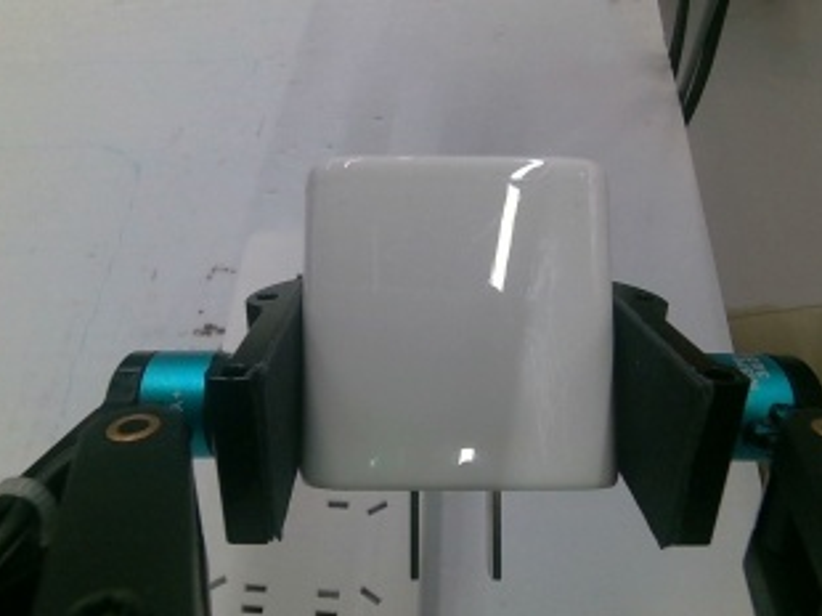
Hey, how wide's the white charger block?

Approx. 0.049 metres

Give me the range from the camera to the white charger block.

Approx. 0.092 metres

